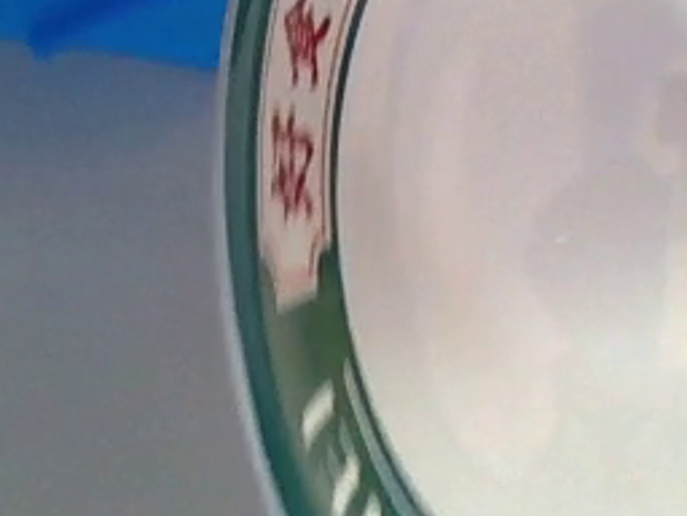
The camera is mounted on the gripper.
Question: How far off is pixel x=629, y=81 from whoever took this picture (centimeters)?
Answer: 19.3 centimeters.

Question: Can you tell if pixel x=344, y=192 is closer to the camera than pixel x=138, y=71?
Answer: Yep.

Question: Looking at this photo, what's the depth of pixel x=159, y=503 (centimeters)?
Answer: 29.3 centimeters.

Question: How far is pixel x=22, y=243 to pixel x=258, y=60 (centimeters)?
Answer: 17.7 centimeters.

Question: Pixel x=258, y=60 vs pixel x=656, y=130: is the first one farther from the camera?
Answer: Nope.

Question: Give me the range from the camera to pixel x=22, y=243. Give it in centimeters.
Answer: 27.3 centimeters.

Question: If you measured straight from pixel x=629, y=81 to pixel x=138, y=71 with a ruler, what would you get (centimeters)?
Answer: 16.6 centimeters.

